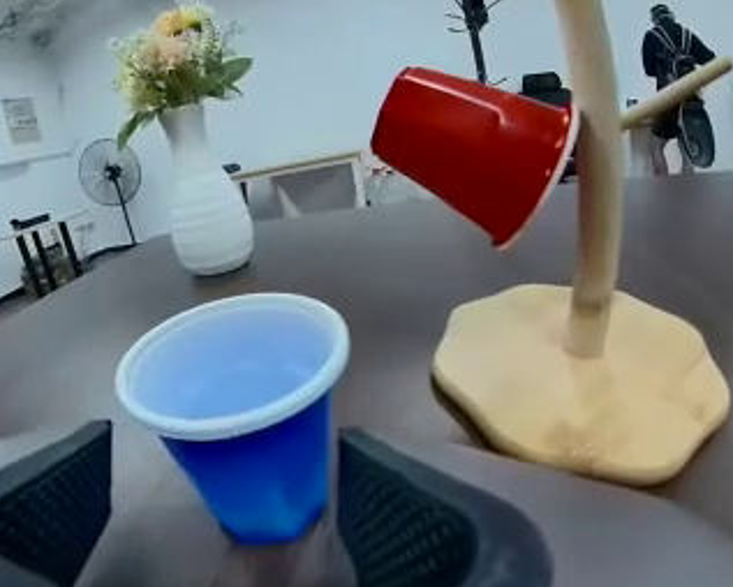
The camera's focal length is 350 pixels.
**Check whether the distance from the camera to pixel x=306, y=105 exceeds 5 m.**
No.

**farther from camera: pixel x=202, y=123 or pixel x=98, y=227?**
Pixel x=98, y=227.

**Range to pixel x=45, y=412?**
0.16 m.

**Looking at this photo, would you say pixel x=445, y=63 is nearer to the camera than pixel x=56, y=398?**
No.

